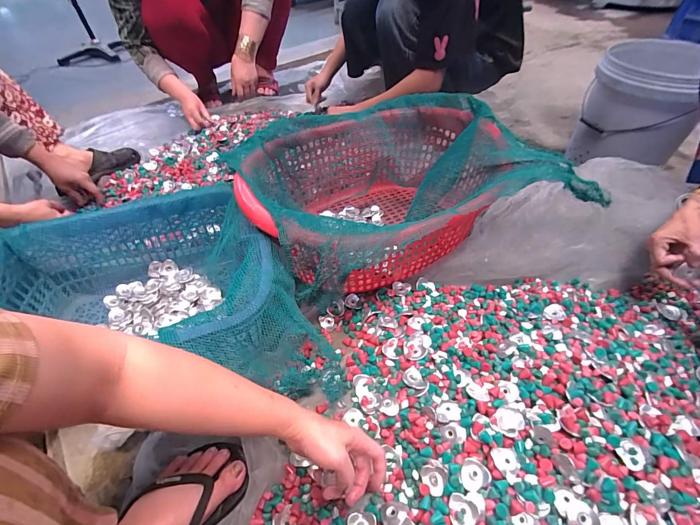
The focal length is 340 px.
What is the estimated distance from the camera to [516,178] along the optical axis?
56.9 cm

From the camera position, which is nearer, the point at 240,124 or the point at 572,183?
the point at 572,183

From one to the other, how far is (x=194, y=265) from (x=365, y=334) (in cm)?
40.6

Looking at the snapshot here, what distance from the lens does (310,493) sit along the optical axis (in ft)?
1.478

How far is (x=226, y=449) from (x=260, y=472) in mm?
67

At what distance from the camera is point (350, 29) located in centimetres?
105.2

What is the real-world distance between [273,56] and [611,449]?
1442 millimetres

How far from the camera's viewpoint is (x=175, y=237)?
2.332 ft

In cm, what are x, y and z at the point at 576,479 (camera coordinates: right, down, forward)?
(27.2, 26.0, 40.8)

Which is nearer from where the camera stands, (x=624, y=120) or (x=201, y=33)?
(x=624, y=120)

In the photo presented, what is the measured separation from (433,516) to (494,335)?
0.278m

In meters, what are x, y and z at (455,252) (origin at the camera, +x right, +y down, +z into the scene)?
(0.212, -0.021, 0.687)

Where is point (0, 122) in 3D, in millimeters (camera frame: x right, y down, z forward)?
(-751, -302, 730)

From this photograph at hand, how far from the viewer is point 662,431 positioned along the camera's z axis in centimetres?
43.0

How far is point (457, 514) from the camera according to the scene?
0.411 meters

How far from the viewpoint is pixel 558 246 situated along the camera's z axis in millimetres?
648

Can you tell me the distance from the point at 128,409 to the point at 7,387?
0.378 ft

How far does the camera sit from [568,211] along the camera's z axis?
0.698 m

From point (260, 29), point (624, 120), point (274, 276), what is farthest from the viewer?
point (260, 29)

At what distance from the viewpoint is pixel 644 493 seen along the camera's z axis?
0.398 m

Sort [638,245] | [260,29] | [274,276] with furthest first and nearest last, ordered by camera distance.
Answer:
1. [260,29]
2. [638,245]
3. [274,276]

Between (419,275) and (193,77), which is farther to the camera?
(193,77)

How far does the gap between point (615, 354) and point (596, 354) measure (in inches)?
1.13
